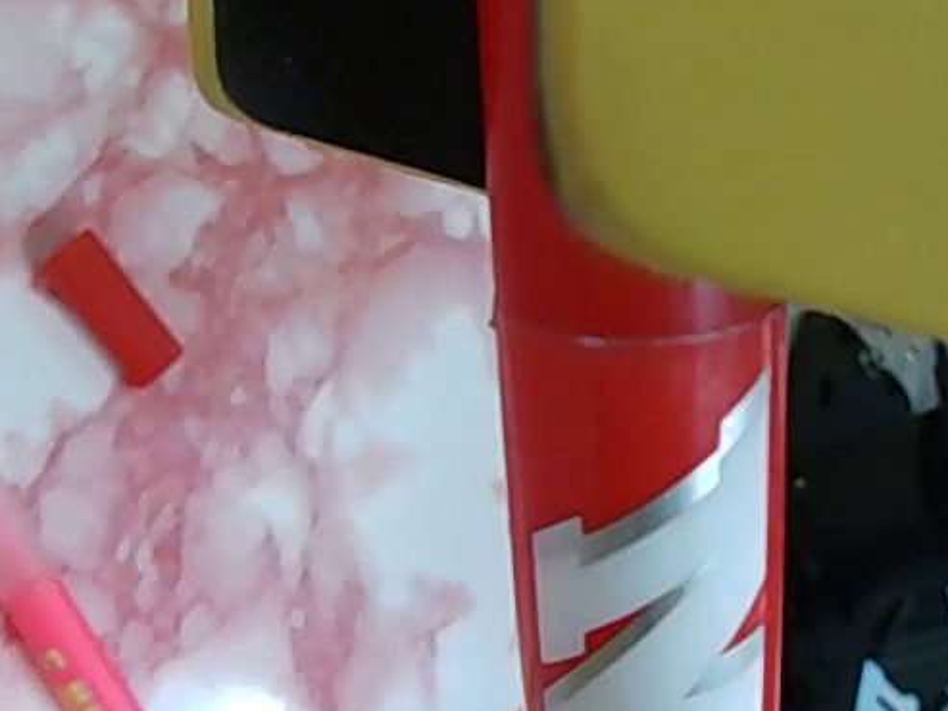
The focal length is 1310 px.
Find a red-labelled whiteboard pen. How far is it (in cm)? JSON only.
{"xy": [645, 389], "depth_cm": 5.9}
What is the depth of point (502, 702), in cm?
33.3
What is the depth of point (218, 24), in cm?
6.4
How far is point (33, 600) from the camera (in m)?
0.236
